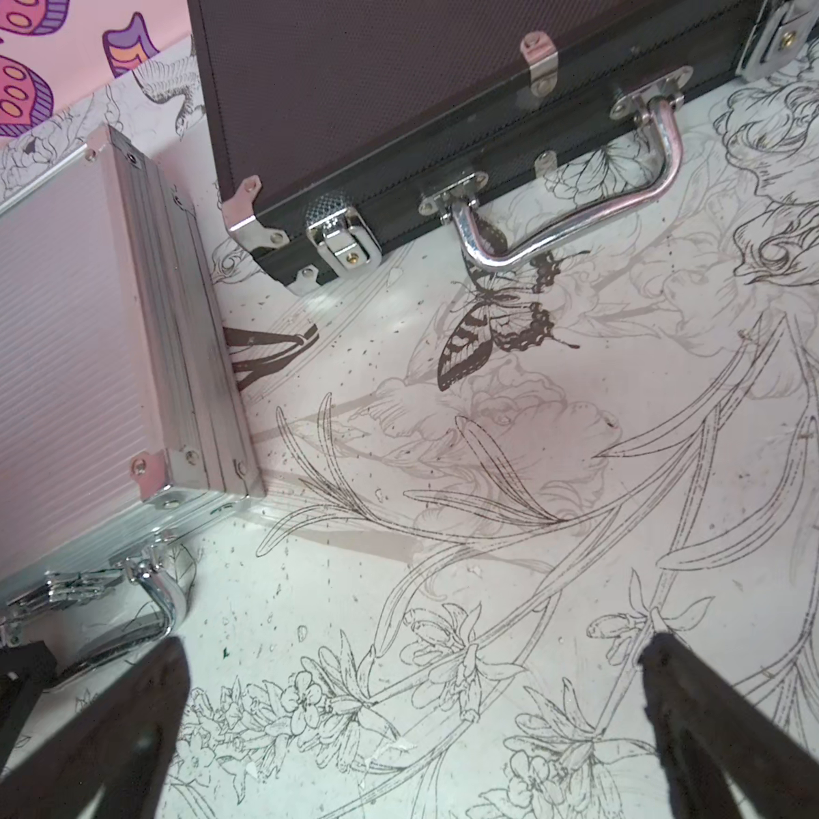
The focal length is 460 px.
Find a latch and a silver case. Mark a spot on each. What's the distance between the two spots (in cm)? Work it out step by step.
Latch: at (341, 237), depth ≈ 22.1 cm
Silver case: at (41, 362), depth ≈ 24.2 cm
Difference across the image ≈ 17.1 cm
Depth difference = 24.2 − 22.1 = 2.1 cm
Straight-line distance = √(difference across the image² + depth difference²) = √(17.1² + 2.1²) = 17.2 cm
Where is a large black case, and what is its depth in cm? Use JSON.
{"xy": [373, 100], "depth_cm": 20.7}
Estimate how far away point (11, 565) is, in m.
0.21
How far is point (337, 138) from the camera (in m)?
0.21
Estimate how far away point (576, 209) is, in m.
0.22
